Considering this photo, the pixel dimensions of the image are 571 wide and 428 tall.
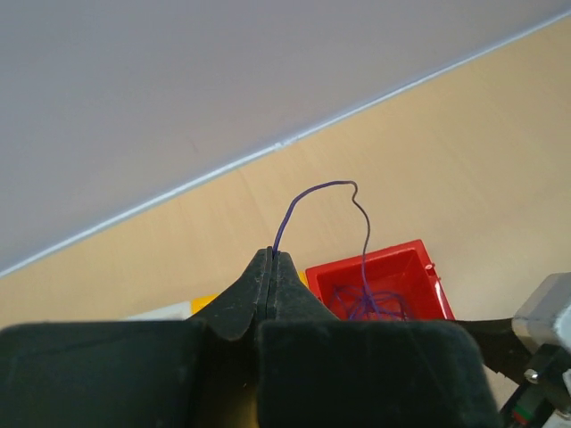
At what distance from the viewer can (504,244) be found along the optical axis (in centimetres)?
40.4

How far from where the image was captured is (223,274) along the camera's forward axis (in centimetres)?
44.7

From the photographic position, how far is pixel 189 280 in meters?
0.451

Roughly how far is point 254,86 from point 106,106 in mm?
164

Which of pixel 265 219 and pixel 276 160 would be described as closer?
pixel 265 219

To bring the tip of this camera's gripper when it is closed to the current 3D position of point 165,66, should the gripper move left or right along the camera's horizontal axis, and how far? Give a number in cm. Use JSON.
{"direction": "left", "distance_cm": 11.7}

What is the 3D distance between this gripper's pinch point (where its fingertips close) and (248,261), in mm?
306

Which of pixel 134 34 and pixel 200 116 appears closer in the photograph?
pixel 134 34

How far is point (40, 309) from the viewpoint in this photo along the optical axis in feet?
1.540

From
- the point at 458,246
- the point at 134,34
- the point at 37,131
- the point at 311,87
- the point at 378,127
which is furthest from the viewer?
the point at 378,127

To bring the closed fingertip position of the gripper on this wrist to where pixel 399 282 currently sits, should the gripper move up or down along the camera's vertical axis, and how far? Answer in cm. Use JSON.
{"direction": "down", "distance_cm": 5.7}

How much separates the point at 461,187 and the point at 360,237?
5.69 inches

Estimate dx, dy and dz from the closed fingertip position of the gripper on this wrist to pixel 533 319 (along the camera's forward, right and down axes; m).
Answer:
(0.004, 0.115, 0.029)

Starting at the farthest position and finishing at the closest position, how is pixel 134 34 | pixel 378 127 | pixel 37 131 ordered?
pixel 378 127 > pixel 37 131 > pixel 134 34

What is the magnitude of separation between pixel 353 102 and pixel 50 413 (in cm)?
52.9

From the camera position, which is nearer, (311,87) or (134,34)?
(134,34)

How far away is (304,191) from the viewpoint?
0.456 meters

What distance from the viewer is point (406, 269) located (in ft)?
1.269

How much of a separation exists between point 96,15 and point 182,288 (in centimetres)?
30.6

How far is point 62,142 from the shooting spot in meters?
0.372

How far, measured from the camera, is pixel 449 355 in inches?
1.26

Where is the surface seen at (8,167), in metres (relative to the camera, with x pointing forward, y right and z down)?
(0.371, -0.300, -0.056)

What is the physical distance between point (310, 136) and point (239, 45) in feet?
0.606

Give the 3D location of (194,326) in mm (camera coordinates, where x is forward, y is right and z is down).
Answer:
(37, -10, 11)

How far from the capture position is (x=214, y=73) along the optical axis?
377 millimetres

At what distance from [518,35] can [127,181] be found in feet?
2.017

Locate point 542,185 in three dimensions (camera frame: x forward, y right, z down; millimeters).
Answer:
(426, 314, -42)
